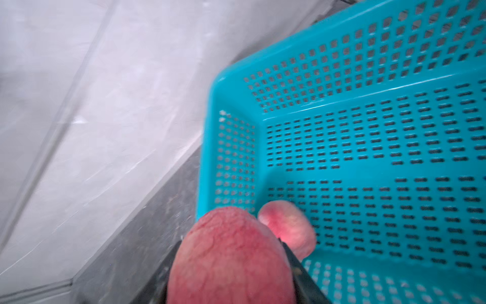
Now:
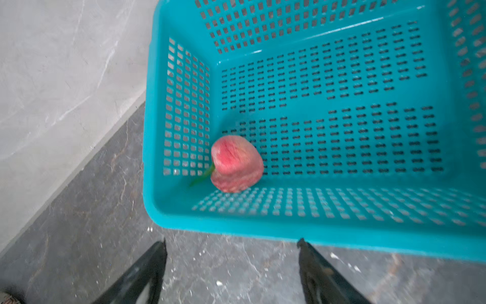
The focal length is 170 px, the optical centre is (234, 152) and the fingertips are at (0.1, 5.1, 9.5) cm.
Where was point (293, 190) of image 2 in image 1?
[354, 273]
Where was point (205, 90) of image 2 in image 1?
[251, 148]
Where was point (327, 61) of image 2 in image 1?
[388, 121]
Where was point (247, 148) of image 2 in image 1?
[296, 220]
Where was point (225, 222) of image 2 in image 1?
out of view
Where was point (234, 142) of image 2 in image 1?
[283, 214]
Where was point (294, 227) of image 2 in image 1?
out of view
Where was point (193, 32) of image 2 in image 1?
[241, 101]
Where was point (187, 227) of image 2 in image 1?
out of view
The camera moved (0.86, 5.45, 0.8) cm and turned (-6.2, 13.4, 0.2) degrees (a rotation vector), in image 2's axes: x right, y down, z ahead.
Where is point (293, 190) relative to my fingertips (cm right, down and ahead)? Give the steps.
In image 1: (354, 273)
Lens distortion: small, but non-square pixels can throw off triangulation
Depth by eye: about 20.5 cm
Right of the camera: about 7.1 cm
Down from the camera: about 4.3 cm
From the fingertips = (right, down, depth) - fingertips = (7.1, 4.3, 20.5) - (0.1, 5.1, 9.5) = (7.0, -0.8, 11.0) cm
Between the fingers? no
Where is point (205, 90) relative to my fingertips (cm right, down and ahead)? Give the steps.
In image 1: (251, 148)
Lens distortion: small, but non-square pixels can throw off triangulation
Depth by eye: about 26.8 cm
Right of the camera: about -4.5 cm
Down from the camera: about -9.1 cm
From the fingertips = (right, down, depth) - fingertips = (-4.5, -9.1, 26.8) - (0.1, 5.1, 9.5) = (-4.6, -14.2, 17.3) cm
Between the fingers? no
